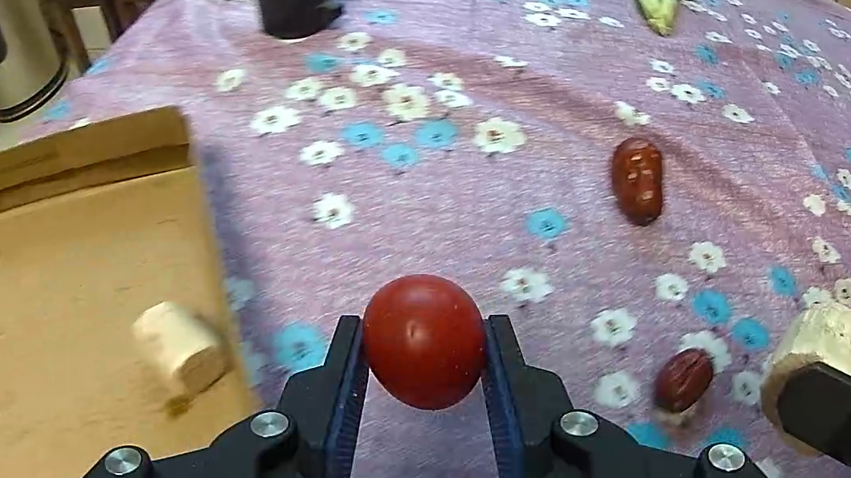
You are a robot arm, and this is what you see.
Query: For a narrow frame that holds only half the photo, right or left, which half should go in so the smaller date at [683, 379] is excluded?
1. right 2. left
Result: 2. left
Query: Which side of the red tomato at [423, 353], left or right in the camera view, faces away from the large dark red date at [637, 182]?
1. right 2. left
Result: 2. left
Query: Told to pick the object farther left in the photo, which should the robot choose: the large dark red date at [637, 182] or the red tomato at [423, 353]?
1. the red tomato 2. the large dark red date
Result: 1. the red tomato
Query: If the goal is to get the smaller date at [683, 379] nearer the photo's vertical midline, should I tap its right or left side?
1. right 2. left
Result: 1. right
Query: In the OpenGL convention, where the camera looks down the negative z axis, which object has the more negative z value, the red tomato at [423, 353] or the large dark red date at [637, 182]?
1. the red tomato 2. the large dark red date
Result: 2. the large dark red date
